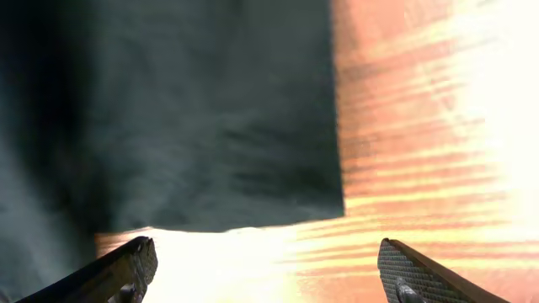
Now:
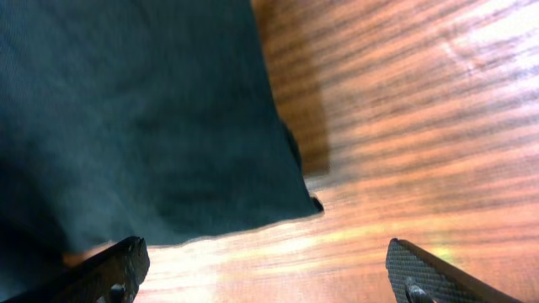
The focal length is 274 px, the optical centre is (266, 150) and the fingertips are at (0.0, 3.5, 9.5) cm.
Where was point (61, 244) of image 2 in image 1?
[104, 223]
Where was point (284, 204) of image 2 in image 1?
[324, 205]
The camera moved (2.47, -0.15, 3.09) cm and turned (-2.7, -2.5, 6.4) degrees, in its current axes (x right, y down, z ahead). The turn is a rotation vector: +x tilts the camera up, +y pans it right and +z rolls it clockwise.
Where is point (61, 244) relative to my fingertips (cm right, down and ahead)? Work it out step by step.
In image 1: (104, 223)
Lens distortion: small
Without the rotation = (104, 223) rotated by (2.7, 2.5, -6.4) degrees = (130, 224)
Parallax in x = 130 - 61 = 69 px
Pixels from centre = 130 - 266 = -136 px
Depth = (focal length × move right - pixels from centre × move ahead) / parallax = (274 × 2.47 - (-136) × 3.09) / 69 = (676.78 - (-420.24)) / 69 = 1097.02 / 69 = 15.9 cm
Right of the camera ≈ -12.1 cm
Down from the camera ≈ 5.5 cm
From the fingertips = (right, down, depth) - fingertips = (-12.1, 5.5, 15.9) - (0.0, 3.5, 9.5) = (-12.1, 2.0, 6.4) cm
Is that point where the fingertips would close? no
